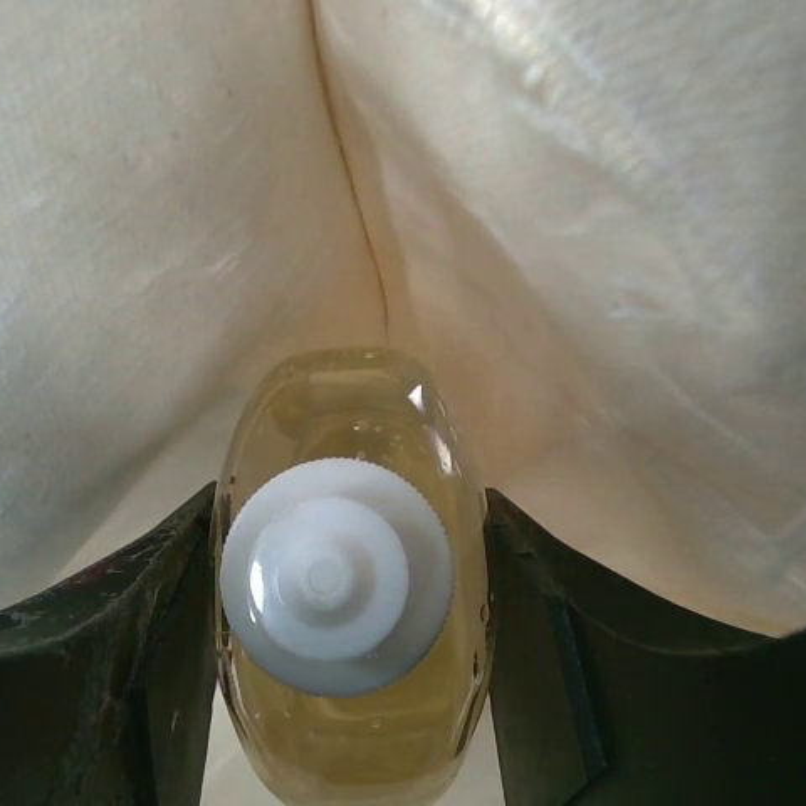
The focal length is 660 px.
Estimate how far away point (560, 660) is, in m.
0.087
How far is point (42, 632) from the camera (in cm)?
7.1
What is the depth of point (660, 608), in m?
0.082
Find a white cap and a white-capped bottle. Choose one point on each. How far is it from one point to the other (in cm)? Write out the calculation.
White cap: pixel (336, 571), depth ≈ 8.5 cm
White-capped bottle: pixel (355, 605), depth ≈ 8.4 cm
Difference across the image ≈ 0.5 cm
Depth difference = 8.5 - 8.4 = 0.1 cm
Distance = √(difference across the image² + depth difference²) = √(0.5² + 0.1²) = 0.5 cm
